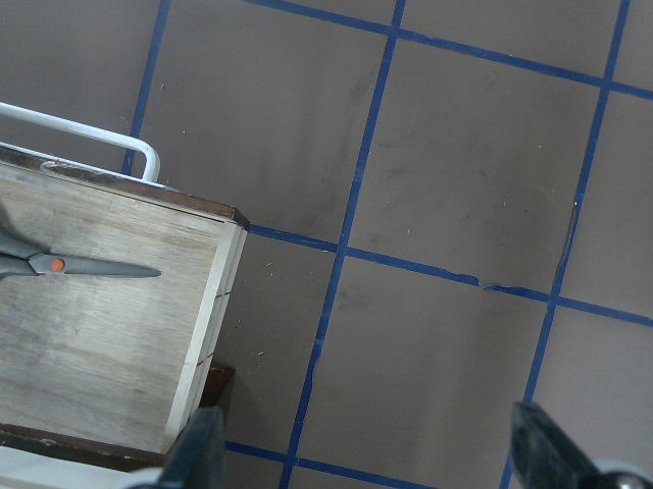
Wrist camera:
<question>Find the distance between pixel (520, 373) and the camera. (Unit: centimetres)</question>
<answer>52.0 centimetres</answer>
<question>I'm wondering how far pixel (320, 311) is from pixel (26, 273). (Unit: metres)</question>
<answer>0.276 metres</answer>
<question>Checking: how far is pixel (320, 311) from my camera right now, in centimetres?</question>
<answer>51.5 centimetres</answer>
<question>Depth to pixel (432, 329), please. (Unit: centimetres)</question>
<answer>51.7 centimetres</answer>
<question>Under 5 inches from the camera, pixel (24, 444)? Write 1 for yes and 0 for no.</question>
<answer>0</answer>
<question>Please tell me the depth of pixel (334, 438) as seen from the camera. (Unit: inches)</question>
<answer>20.5 inches</answer>
